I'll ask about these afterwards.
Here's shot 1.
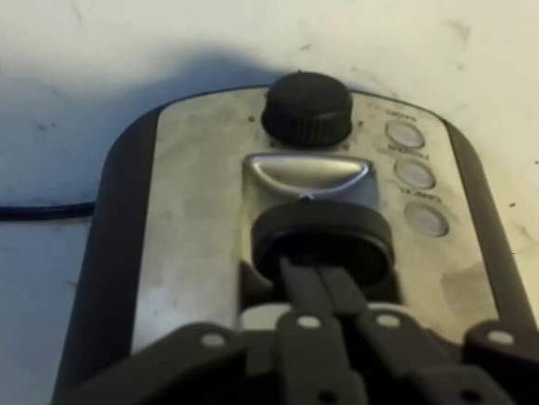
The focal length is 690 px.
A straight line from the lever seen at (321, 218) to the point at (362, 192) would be 3.4 centimeters long.
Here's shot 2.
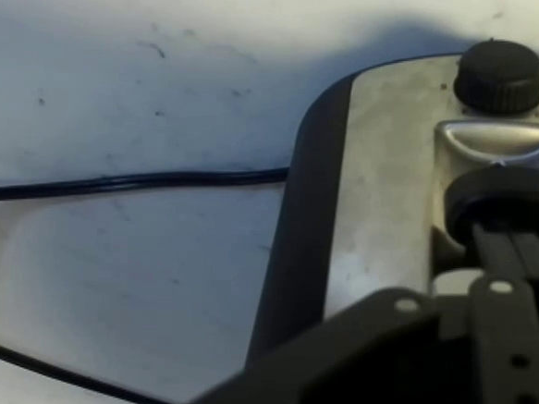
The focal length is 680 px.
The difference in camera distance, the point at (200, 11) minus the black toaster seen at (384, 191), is 7.0 centimeters.
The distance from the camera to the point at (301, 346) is 11.0 centimeters.
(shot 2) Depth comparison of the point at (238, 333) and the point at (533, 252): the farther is the point at (238, 333).
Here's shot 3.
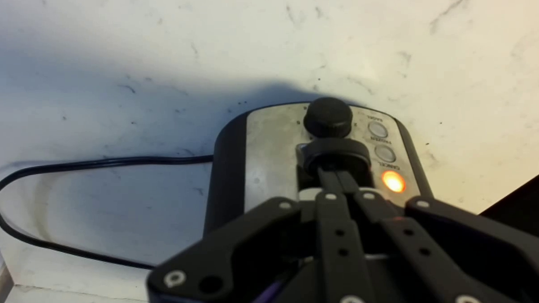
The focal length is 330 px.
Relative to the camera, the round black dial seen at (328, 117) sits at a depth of 19.0 centimeters.
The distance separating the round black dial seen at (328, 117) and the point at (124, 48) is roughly 13.5 centimeters.
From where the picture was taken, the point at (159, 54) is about 21.2 centimeters away.
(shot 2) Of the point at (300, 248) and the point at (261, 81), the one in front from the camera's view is the point at (300, 248).
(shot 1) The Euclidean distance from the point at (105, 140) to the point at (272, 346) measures 17.5 centimeters.
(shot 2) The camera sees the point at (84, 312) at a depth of 42.1 centimeters.
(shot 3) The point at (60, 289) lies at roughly 48.2 centimeters from the camera.
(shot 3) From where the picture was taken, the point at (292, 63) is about 21.7 centimeters away.
